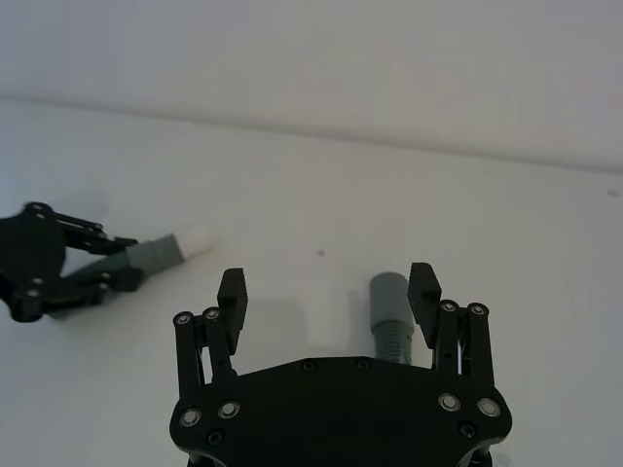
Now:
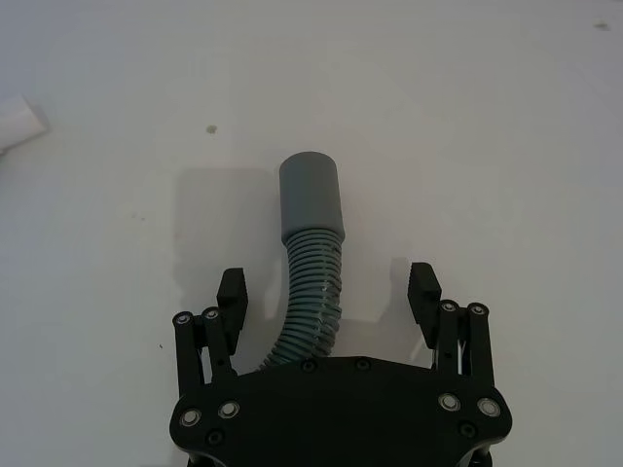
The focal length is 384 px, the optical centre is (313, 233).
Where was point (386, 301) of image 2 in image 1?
hidden
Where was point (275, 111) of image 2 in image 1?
[361, 250]
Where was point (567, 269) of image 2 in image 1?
[585, 380]
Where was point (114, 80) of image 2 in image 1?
[254, 224]
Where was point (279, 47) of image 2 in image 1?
[364, 206]
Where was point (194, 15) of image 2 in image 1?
[307, 183]
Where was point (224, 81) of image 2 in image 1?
[326, 227]
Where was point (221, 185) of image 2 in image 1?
[323, 298]
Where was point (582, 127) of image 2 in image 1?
[595, 272]
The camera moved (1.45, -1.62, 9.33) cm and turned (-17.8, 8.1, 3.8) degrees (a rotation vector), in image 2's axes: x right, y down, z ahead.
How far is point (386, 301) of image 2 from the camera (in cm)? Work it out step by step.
Same point in image 1: hidden, so can't triangulate
Estimated depth ≈ 18.2 cm
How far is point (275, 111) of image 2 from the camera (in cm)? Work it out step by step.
Same point in image 1: (361, 250)
Lens distortion: small
With the camera's turn undone = (361, 250) rotated by (17.8, -8.1, -3.8) degrees = (304, 127)
Disparity in x = 304 − 275 = 29 px
Pixels from centre = 304 − 313 = -9 px
Depth = (focal length × move right − pixels from centre × move ahead) ÷ disparity = (384 × 1.45 − (-9) × 9.33) ÷ 29 = (556.8 − (-83.97)) ÷ 29 = 640.77 ÷ 29 = 22.1 cm
